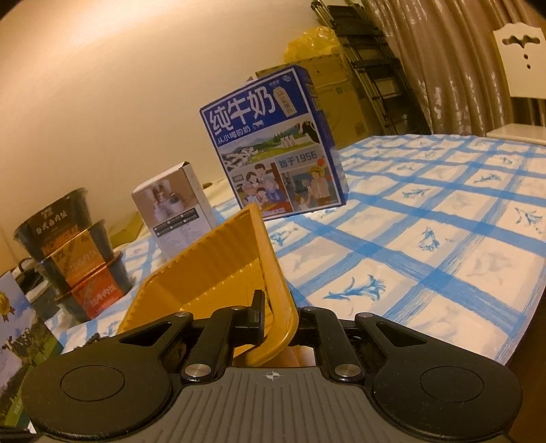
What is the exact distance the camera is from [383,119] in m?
1.359

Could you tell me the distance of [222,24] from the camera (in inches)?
43.35

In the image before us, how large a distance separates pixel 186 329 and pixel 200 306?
0.778 feet

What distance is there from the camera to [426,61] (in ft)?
3.723

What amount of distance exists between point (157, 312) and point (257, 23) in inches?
65.04

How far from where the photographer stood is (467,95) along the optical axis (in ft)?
3.323

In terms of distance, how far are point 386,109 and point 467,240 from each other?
57.96 inches

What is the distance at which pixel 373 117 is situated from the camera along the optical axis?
1356mm

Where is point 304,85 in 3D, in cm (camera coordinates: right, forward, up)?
(5.7, 38.9, 26.3)

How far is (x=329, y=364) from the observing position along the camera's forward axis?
0.059 m

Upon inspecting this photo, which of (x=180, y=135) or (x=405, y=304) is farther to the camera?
(x=180, y=135)

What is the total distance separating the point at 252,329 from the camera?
91mm

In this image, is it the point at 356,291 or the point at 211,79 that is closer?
the point at 356,291

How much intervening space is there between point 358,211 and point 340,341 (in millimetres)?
385

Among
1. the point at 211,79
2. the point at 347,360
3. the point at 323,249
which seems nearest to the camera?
the point at 347,360

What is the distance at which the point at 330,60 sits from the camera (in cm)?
83.6

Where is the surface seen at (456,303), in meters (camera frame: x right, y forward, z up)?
(0.164, 0.179, -0.060)

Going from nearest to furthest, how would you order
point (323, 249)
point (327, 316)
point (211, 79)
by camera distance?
1. point (327, 316)
2. point (323, 249)
3. point (211, 79)

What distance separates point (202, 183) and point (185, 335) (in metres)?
1.324

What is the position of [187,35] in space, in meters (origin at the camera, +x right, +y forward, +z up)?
(-0.483, 1.063, 1.143)

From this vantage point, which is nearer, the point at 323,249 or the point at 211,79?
the point at 323,249

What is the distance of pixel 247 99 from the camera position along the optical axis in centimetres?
43.4

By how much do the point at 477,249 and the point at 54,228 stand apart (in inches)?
27.25
